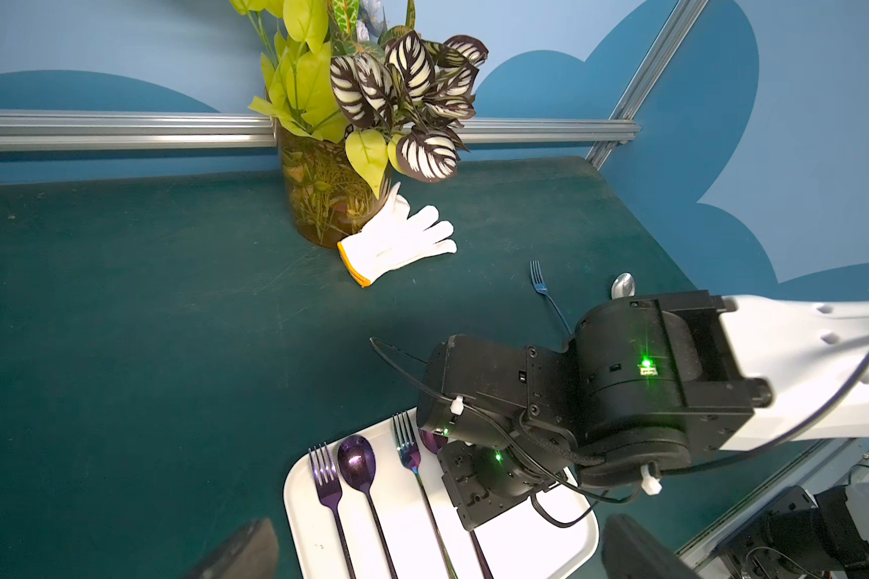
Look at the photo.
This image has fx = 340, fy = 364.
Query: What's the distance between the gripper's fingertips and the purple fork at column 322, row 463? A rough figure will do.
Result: 30 centimeters
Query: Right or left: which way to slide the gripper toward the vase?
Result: left
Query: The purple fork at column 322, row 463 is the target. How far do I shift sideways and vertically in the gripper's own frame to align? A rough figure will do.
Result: 12 centimeters left / 19 centimeters down
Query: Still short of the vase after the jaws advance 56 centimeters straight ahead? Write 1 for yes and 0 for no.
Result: 0
